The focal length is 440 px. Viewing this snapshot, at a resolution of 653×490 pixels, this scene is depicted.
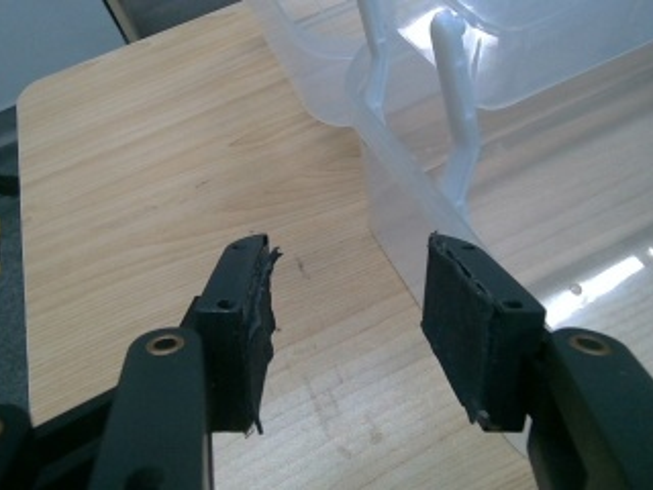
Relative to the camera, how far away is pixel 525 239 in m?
0.254

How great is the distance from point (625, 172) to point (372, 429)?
211mm

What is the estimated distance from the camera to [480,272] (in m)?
0.088

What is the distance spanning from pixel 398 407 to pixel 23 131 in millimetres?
371

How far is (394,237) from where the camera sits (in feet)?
0.839

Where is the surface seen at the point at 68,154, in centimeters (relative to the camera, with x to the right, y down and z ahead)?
(-20.5, -7.2, 33.9)

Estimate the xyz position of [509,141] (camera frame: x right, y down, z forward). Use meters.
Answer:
(0.118, -0.067, 0.294)

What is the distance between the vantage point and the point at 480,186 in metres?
0.277

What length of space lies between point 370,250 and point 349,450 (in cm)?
10.9

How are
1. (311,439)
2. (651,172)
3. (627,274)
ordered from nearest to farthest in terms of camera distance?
(311,439) < (627,274) < (651,172)

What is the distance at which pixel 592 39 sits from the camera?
144mm

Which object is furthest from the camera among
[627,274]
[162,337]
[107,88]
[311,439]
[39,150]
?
[107,88]

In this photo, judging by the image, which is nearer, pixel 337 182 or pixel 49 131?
pixel 337 182

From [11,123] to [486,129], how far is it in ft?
4.849

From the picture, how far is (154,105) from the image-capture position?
0.357 meters

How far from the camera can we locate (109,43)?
1.251 metres

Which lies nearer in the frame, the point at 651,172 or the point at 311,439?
the point at 311,439

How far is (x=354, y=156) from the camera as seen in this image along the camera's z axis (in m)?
0.302

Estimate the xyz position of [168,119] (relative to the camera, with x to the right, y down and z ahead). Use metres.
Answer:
(-0.126, -0.100, 0.345)

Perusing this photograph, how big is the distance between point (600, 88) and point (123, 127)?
352 mm

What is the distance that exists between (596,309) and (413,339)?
93 mm

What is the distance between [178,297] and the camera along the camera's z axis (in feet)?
0.855

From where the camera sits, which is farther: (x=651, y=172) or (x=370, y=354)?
(x=651, y=172)
